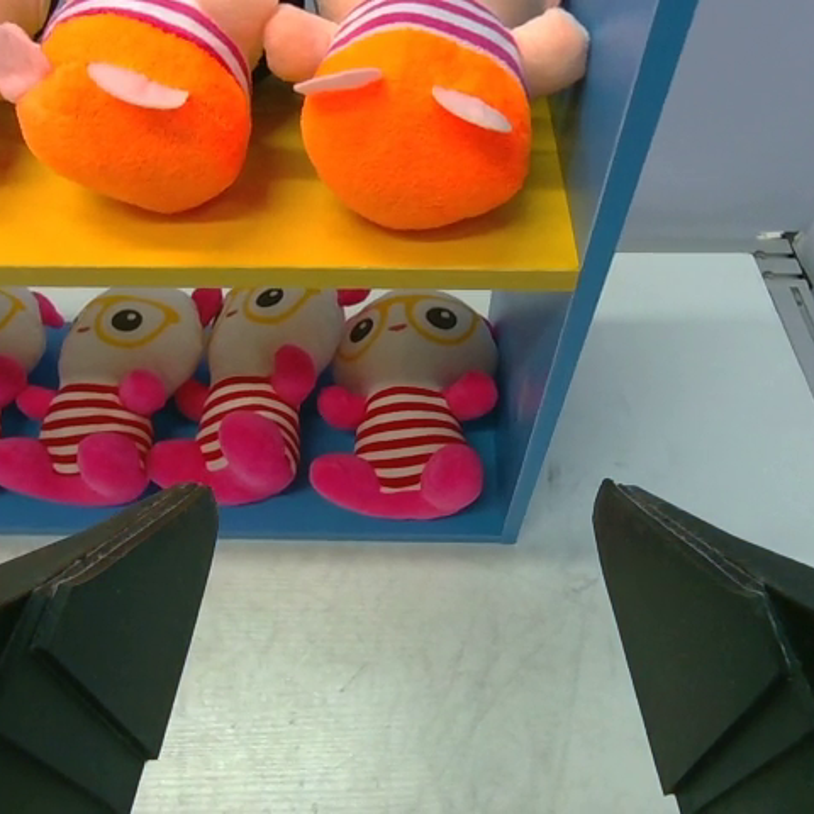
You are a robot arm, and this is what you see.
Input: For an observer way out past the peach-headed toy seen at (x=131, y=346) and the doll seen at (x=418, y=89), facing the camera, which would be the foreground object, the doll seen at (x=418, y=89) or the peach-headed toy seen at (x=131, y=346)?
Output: the peach-headed toy
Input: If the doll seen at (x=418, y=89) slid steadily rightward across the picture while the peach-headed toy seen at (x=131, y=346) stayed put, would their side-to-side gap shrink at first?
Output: no
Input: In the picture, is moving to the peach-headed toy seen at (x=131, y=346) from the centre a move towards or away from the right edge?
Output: away from
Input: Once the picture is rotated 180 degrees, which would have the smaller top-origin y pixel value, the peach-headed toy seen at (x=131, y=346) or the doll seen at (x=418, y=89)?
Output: the peach-headed toy
